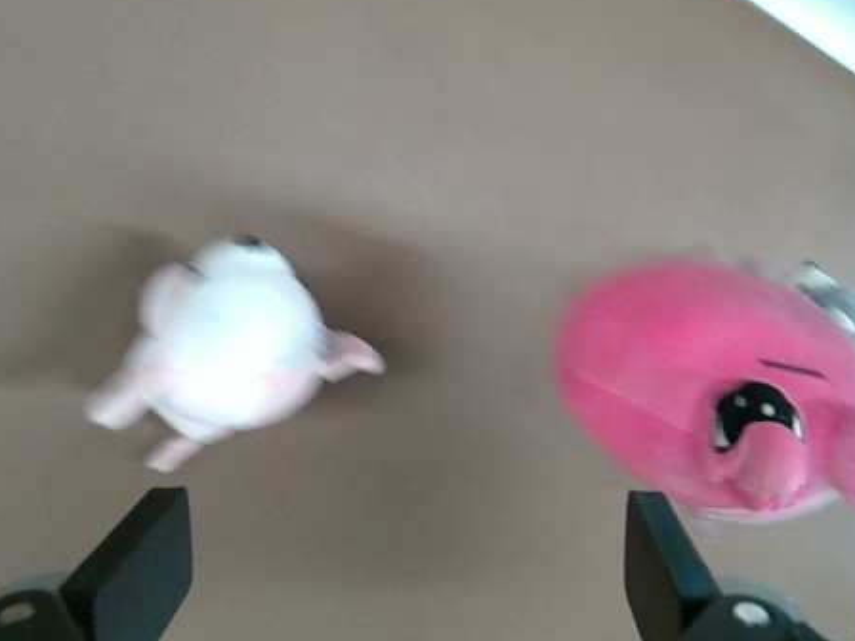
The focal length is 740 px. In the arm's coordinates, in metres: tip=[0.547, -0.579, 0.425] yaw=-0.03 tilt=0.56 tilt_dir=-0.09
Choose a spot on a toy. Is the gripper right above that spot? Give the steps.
Toy: at (233, 350)
Where the gripper would land: (122, 285)
Error right in the image ≈ 0.031 m
Error up in the image ≈ -0.016 m
Image right, in the arm's axes = (cos(yaw), sin(yaw)) = (cos(-0.03), sin(-0.03)) = (1.000, -0.030)
Image up, in the arm's axes = (-sin(yaw), cos(yaw)) = (0.030, 1.000)
Move = error right × image right + error up × image up = 0.031 × (1.000, -0.030) + (-0.016) × (0.030, 1.000) = (0.031, -0.017) m
New position = tip + move = (0.547, -0.579) + (0.031, -0.017) = (0.578, -0.596) m
Distance to move = √(0.031² + (-0.017)²) = 0.035 m
Lined up (within 0.02 m)? 0.035 ≥ 0.02, so no
